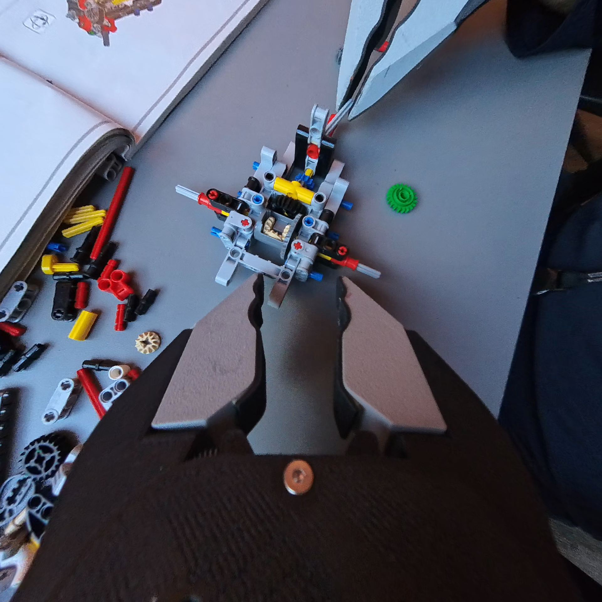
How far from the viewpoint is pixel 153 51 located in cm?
17.8

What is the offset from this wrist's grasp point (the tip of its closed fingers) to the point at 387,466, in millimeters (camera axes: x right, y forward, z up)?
(18, -101, -49)

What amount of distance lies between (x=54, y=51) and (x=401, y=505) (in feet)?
0.981

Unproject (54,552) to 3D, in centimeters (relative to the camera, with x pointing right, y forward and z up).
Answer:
(-4.3, 4.4, -4.3)

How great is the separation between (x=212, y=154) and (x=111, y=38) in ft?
0.350

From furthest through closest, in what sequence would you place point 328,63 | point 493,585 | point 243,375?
point 328,63 > point 243,375 > point 493,585

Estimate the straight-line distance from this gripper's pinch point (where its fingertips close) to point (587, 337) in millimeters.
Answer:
242

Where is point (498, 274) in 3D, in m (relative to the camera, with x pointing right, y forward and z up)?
(0.144, 0.184, 0.019)

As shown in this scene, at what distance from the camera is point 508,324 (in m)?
0.178

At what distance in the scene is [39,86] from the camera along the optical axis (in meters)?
0.149

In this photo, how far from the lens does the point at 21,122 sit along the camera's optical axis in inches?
5.72

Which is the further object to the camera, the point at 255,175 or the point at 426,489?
the point at 255,175

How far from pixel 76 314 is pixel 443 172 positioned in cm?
26.6

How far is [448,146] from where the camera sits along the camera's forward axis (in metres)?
0.199

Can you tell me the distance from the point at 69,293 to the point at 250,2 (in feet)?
0.819

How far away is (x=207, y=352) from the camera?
0.083 m

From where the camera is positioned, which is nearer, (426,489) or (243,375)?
(426,489)

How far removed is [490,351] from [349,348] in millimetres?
145

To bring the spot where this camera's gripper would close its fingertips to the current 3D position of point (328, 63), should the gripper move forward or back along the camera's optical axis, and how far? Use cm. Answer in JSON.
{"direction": "forward", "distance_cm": 4.8}

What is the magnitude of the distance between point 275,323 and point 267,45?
0.216 m

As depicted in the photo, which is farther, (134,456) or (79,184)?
(79,184)

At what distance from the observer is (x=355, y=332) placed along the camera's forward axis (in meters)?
0.092

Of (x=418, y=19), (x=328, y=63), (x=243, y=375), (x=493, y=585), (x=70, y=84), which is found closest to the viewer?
(x=493, y=585)

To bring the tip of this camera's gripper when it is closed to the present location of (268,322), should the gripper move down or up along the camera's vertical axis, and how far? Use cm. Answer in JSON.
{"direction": "down", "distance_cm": 2.8}

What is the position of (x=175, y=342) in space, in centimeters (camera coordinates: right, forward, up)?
(-4.4, 8.7, -1.4)

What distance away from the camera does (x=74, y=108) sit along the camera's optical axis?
14.7cm

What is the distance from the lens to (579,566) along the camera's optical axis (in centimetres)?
82.6
